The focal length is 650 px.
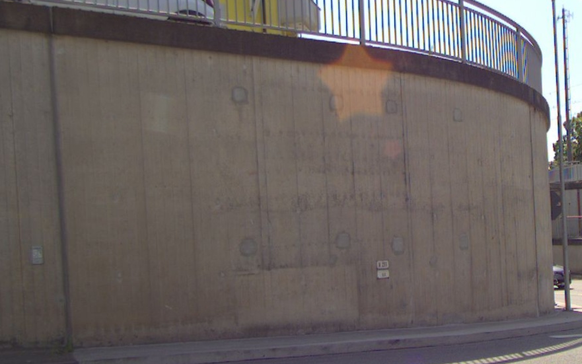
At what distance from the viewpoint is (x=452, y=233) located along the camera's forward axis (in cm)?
1149

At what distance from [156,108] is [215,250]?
2.05 metres

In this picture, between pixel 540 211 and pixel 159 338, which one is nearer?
pixel 159 338

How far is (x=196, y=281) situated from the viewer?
31.3 ft

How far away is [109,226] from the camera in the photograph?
9137mm

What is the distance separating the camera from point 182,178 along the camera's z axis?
31.4 ft

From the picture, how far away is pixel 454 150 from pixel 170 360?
631 centimetres

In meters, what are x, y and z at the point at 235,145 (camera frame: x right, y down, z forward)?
(-0.77, -0.50, 9.92)

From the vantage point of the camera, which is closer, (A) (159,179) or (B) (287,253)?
(A) (159,179)

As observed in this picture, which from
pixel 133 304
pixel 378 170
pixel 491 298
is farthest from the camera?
pixel 491 298

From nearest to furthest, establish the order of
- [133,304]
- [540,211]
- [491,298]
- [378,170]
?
[133,304], [378,170], [491,298], [540,211]

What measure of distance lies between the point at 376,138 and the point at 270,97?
1883 mm

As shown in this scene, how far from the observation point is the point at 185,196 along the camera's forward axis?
9.57 meters

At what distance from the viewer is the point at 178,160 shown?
9567mm

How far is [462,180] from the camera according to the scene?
11807 millimetres

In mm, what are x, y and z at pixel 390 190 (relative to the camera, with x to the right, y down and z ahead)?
(1687, 135, 10878)

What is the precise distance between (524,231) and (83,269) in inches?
346

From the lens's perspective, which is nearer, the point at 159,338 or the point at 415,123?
the point at 159,338

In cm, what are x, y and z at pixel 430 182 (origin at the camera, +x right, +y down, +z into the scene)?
(247, 0, 1135)

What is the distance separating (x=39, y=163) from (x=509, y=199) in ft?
28.1

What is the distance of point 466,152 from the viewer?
470 inches

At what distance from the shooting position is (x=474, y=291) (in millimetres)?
11750

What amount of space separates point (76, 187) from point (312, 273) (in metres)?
3.51
